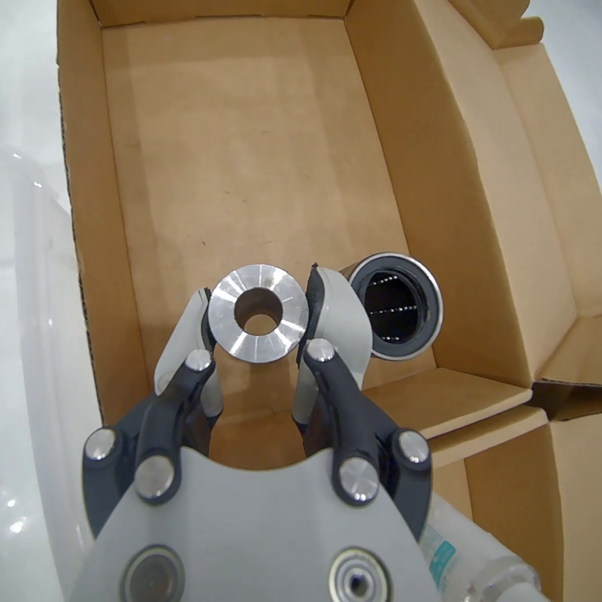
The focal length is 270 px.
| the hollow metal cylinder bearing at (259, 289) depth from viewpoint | 11.0 cm |
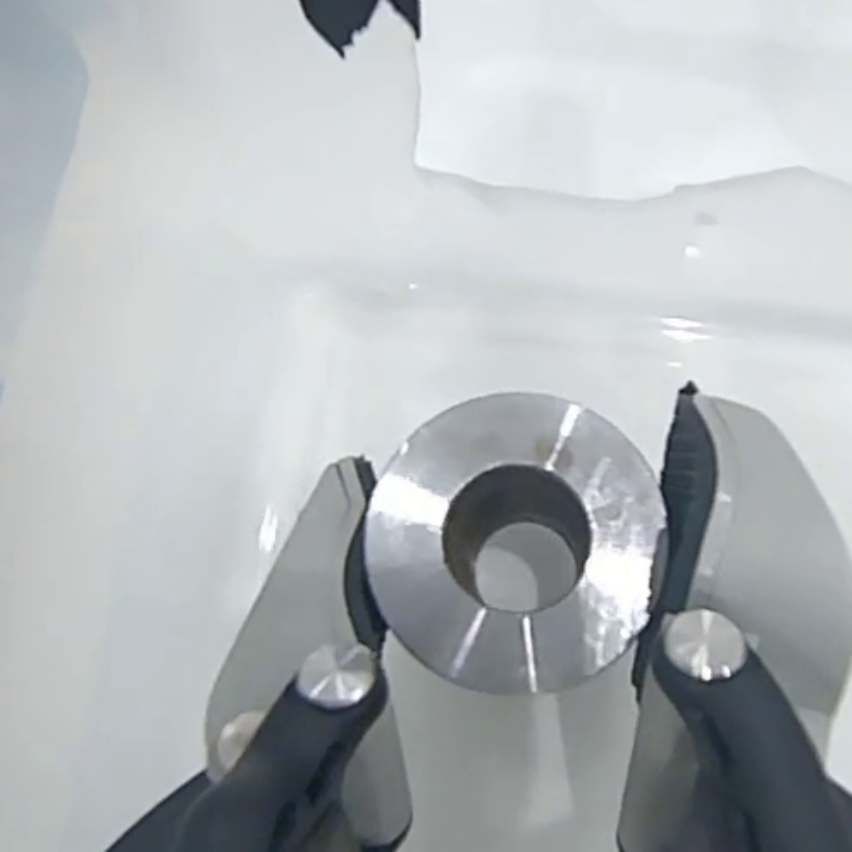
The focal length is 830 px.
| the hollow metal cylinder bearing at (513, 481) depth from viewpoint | 11.2 cm |
